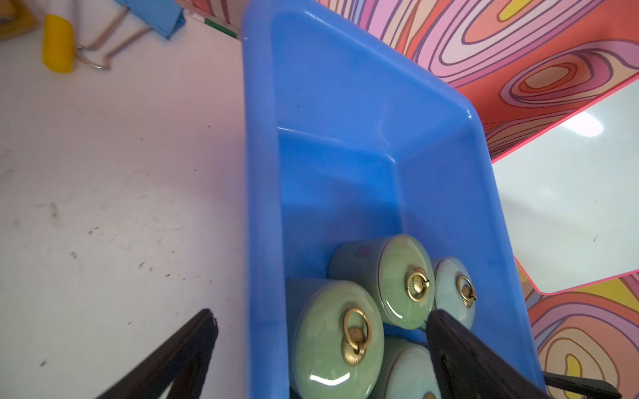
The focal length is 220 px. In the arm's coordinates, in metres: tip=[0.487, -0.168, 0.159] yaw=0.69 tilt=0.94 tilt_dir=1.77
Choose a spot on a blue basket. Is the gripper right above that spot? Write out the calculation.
Blue basket: at (369, 160)
Where the gripper would land: (237, 297)
Gap right in the picture ~ 0.175 m
Gap up in the picture ~ 0.177 m
Picture right, in the arm's axes = (cos(yaw), sin(yaw)) = (cos(0.69), sin(0.69)) = (0.771, 0.637)
Picture up, in the arm's axes = (-sin(yaw), cos(yaw)) = (-0.637, 0.771)
Move = gap right * picture right + gap up * picture up = 0.175 * (0.771, 0.637) + 0.177 * (-0.637, 0.771) = (0.022, 0.248) m
Goal = tip + move = (0.487, -0.168) + (0.022, 0.248) = (0.509, 0.080) m
Length of the move = sqrt(0.022**2 + 0.248**2) = 0.249 m
Lined up (within 0.02 m)? 0.249 >= 0.02, so no
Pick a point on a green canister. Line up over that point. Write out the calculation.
Green canister: at (333, 320)
Where the gripper would land: (237, 297)
Gap right in the picture ~ 0.041 m
Gap up in the picture ~ -0.009 m
Picture right, in the arm's axes = (cos(yaw), sin(yaw)) = (cos(0.69), sin(0.69)) = (0.771, 0.637)
Picture up, in the arm's axes = (-sin(yaw), cos(yaw)) = (-0.637, 0.771)
Move = gap right * picture right + gap up * picture up = 0.041 * (0.771, 0.637) + (-0.009) * (-0.637, 0.771) = (0.037, 0.019) m
Goal = tip + move = (0.487, -0.168) + (0.037, 0.019) = (0.524, -0.149) m
Length of the move = sqrt(0.037**2 + 0.019**2) = 0.042 m
Lined up already (within 0.02 m)? 0.042 >= 0.02, so no
